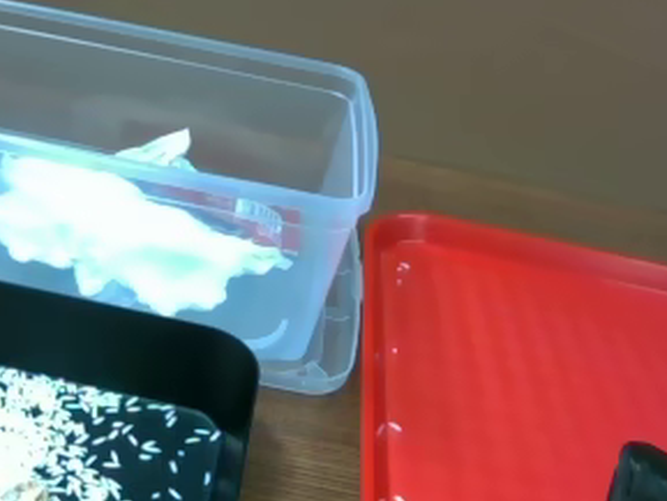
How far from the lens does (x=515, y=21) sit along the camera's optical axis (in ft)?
1.886

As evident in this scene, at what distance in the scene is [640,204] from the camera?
654 mm

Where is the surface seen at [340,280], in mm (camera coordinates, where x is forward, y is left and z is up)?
(434, -3, -17)

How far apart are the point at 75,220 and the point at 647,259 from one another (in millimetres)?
423

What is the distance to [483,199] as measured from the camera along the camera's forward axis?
597 mm

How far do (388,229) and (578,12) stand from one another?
0.758ft

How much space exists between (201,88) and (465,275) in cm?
20.4

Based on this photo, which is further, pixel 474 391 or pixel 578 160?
pixel 578 160

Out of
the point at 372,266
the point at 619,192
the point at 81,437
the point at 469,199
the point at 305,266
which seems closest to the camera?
the point at 81,437

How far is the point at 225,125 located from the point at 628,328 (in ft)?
0.916

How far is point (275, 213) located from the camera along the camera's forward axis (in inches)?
12.20

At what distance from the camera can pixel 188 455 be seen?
31.2 centimetres

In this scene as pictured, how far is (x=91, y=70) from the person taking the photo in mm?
457

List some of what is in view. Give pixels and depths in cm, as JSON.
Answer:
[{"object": "napkin", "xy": [109, 227], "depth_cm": 32.4}]

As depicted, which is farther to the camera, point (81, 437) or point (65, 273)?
point (65, 273)

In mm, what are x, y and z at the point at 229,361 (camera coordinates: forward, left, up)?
(319, 45, -47)

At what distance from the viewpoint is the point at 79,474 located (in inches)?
11.40

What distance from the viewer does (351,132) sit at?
41.9 centimetres
